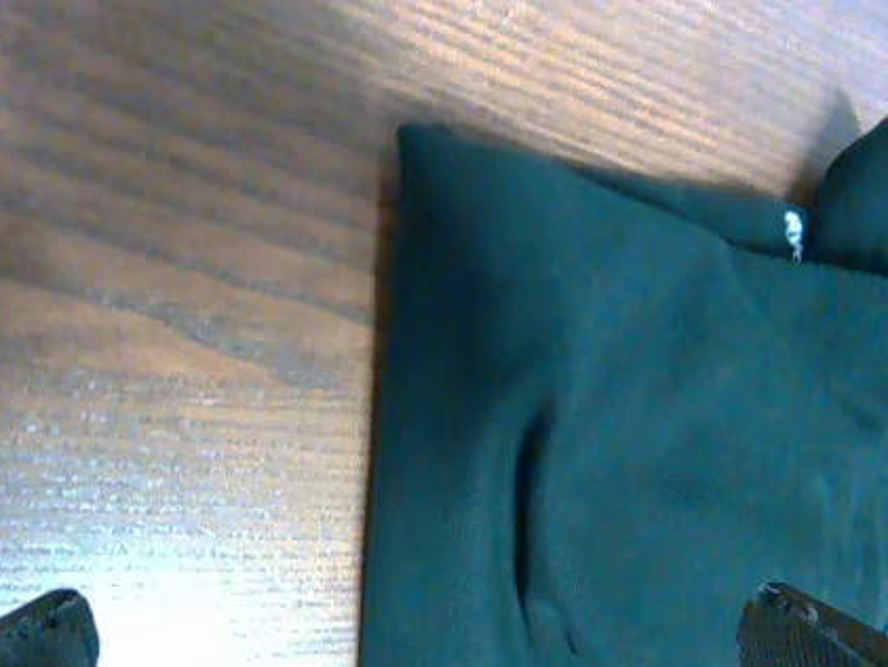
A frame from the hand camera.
You're trying to reach the fabric at x=699, y=418. Move left or right?
Answer: Right
In the hand cam, gripper up or down to aim squarely at the small white logo?
Answer: Up
How much more must the gripper move forward for its fingers to be level with the fabric at x=699, y=418?
Answer: 12 centimeters
Camera view: the small white logo left or right of the gripper?
Answer: Right
how much further does the gripper need to advance to be level with the small white logo
Answer: 19 centimeters
